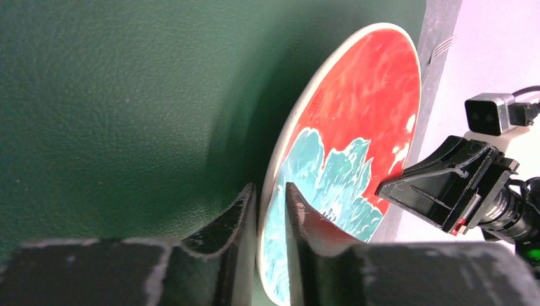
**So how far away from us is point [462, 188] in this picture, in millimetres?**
That's 284 millimetres.

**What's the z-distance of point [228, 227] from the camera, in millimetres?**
Its depth is about 87 millimetres.

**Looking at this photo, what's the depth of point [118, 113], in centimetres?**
The depth is 9.0 centimetres.

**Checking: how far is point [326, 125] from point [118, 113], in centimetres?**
Close to 12.9 centimetres.

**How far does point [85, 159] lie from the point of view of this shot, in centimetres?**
The camera is 8.6 centimetres from point [85, 159].

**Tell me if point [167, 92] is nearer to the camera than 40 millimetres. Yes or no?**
No

